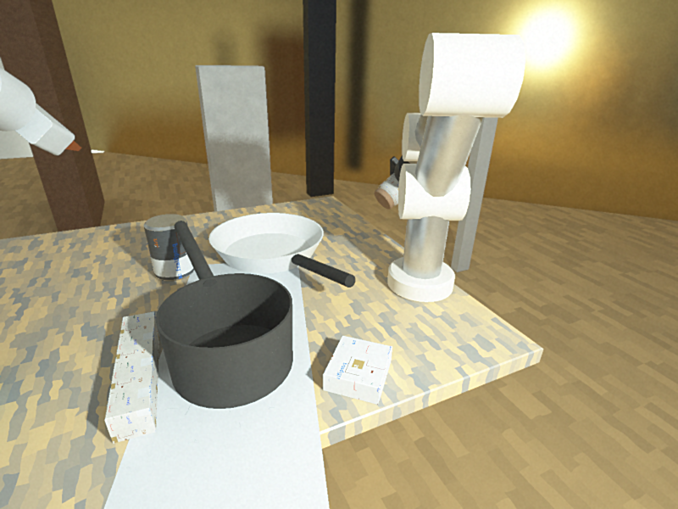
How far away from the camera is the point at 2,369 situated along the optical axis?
530mm

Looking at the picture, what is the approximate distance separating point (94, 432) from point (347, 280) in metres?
0.377

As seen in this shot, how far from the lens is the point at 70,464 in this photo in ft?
1.346

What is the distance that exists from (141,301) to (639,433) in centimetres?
142.6

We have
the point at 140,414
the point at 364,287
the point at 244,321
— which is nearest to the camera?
the point at 140,414

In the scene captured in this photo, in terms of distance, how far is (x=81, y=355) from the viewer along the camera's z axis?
1.825 feet

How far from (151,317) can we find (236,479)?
11.06 inches

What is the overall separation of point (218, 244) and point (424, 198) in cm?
44.9

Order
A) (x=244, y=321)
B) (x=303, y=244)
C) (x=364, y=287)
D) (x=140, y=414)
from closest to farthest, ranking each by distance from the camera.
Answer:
1. (x=140, y=414)
2. (x=244, y=321)
3. (x=364, y=287)
4. (x=303, y=244)

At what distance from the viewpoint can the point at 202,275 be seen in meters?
0.577

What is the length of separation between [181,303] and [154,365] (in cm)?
8.7

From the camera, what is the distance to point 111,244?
34.49 inches

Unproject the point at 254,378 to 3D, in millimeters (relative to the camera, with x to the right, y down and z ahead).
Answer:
(-102, 149, 472)

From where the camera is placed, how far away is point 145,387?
0.456 metres

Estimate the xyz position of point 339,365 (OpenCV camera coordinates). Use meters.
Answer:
(0.001, 0.144, 0.509)

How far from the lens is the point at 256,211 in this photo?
1077 mm

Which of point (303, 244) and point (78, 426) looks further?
point (303, 244)

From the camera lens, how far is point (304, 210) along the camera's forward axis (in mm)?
1090

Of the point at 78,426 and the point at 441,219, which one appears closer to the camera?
the point at 78,426

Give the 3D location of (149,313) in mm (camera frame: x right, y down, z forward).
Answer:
(-283, 88, 584)

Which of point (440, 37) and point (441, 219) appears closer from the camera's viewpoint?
point (440, 37)

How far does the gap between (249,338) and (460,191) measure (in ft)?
1.304

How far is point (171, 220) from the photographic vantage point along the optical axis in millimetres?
723
